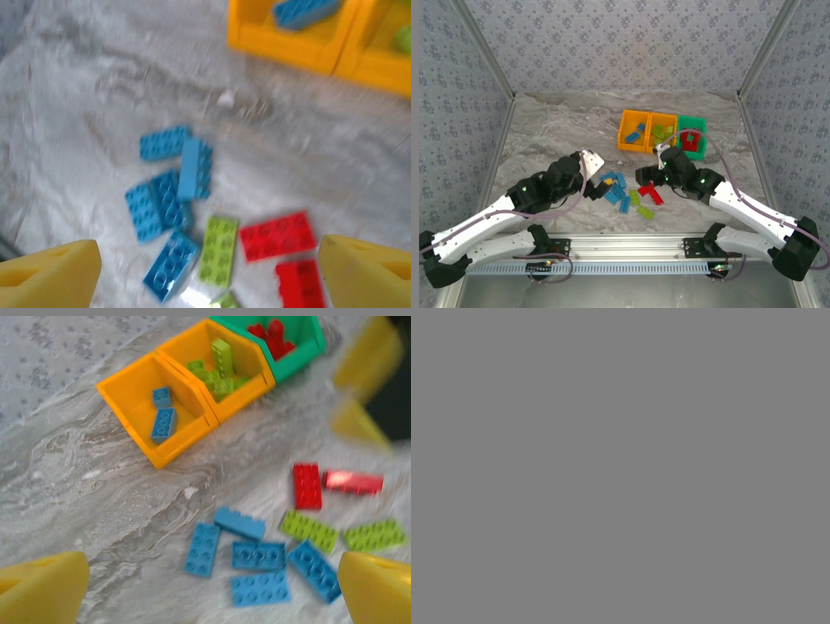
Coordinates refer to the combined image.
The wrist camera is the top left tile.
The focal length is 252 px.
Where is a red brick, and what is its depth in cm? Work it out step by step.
Pixel: (277, 237)
Opposite edges: (243, 247), (311, 228)
Apparent span = sqrt((311 - 243)**2 + (247 - 228)**2) = 71 px
Real span ~ 6.3 cm
Distance from the camera = focal length * real span / apparent span = 252 * 6.3 / 71 = 22.4 cm
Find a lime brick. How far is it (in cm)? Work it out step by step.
Pixel: (218, 251)
Opposite edges: (213, 285), (224, 217)
Apparent span = sqrt((224 - 213)**2 + (285 - 217)**2) = 69 px
Real span ~ 6.5 cm
Distance from the camera = focal length * real span / apparent span = 252 * 6.5 / 69 = 23.7 cm
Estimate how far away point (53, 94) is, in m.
0.429
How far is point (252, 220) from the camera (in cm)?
25.2
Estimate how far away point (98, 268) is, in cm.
9.3
